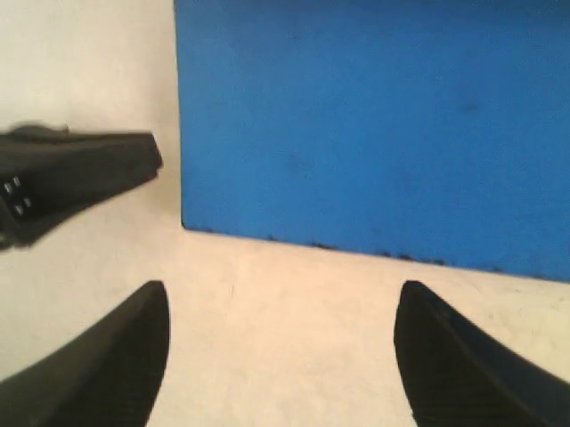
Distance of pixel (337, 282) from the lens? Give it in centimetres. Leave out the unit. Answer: 21.1
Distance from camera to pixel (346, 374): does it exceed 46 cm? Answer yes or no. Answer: No.
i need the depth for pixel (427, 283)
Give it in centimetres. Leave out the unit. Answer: 18.8
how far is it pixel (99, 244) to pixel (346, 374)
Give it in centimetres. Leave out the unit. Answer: 19.3
